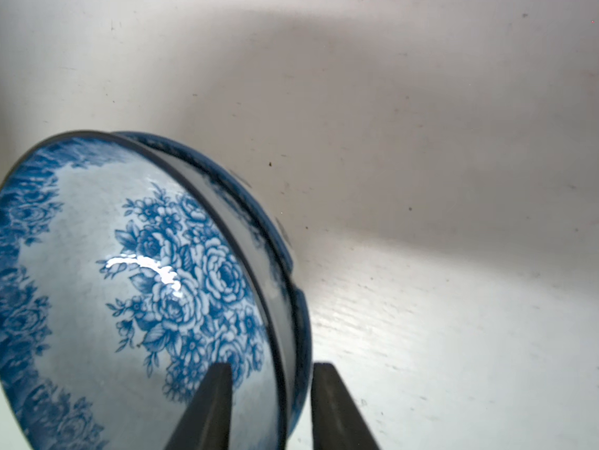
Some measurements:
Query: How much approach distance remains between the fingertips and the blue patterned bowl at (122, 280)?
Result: 4.9 centimetres
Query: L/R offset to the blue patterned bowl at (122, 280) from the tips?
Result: 5.8 centimetres left
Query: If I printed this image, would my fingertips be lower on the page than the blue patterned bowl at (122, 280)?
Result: yes
